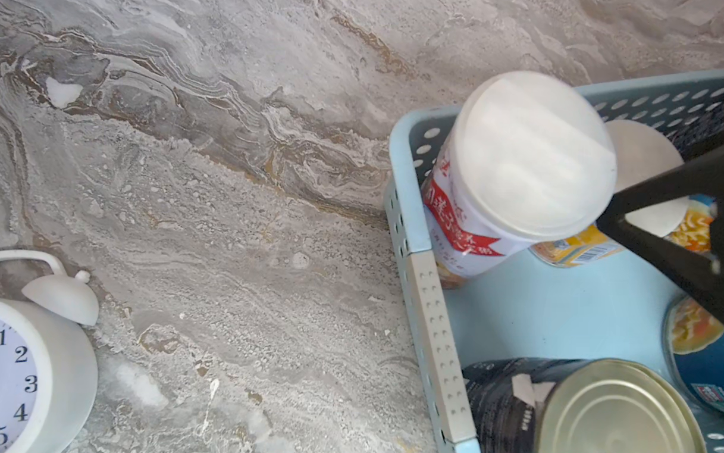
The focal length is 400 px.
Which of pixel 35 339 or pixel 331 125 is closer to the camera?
pixel 35 339

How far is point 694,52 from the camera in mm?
347

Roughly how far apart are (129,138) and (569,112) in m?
0.247

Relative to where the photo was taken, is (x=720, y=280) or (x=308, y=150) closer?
(x=720, y=280)

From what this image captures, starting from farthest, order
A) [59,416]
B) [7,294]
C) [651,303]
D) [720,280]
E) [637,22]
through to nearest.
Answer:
[637,22], [651,303], [7,294], [59,416], [720,280]

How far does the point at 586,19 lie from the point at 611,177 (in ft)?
0.820

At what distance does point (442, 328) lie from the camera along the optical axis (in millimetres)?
170

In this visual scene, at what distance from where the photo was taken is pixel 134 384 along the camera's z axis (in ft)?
0.727

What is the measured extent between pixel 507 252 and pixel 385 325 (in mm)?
102

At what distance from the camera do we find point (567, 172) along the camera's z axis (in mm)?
151

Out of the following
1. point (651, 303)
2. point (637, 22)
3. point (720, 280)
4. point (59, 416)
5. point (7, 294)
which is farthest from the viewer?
point (637, 22)

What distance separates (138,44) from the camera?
0.276m

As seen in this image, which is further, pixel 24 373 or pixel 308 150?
pixel 308 150

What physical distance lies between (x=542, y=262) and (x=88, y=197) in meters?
0.293

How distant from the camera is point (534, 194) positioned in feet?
0.484

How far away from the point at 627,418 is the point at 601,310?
14.0cm

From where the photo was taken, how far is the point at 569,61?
1.065 feet

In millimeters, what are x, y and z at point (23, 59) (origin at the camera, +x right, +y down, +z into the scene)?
(-210, -96, 262)

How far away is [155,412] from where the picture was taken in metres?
0.219

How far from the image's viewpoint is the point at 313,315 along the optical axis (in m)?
0.245

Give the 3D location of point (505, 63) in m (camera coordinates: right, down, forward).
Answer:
(0.111, -0.115, 0.315)

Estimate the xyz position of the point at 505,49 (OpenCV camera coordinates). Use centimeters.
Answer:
(11.1, -12.7, 31.8)

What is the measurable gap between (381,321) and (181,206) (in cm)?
14.0
